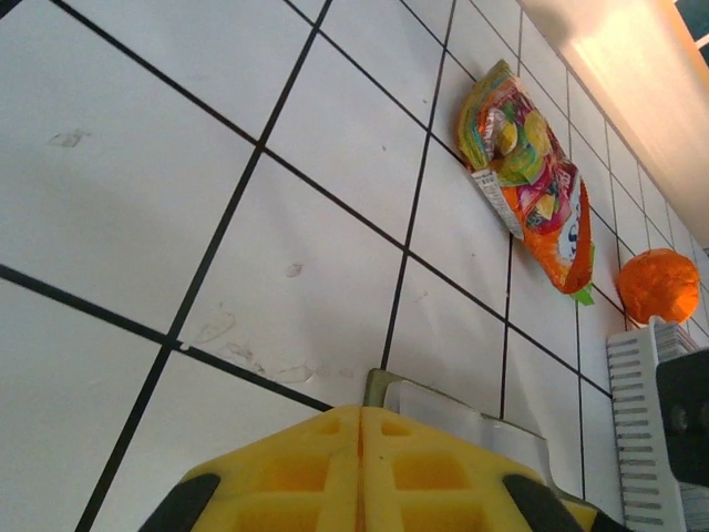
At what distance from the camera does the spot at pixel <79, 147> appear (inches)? Maybe 6.1 in.
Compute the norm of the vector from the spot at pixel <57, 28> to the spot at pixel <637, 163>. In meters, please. approx 0.710 m
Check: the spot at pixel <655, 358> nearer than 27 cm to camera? Nope.
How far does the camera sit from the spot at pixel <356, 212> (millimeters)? Around 234 mm.
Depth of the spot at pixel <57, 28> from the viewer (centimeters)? Looks like 16.0 cm.
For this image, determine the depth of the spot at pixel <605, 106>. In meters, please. Estimated at 0.608 m.
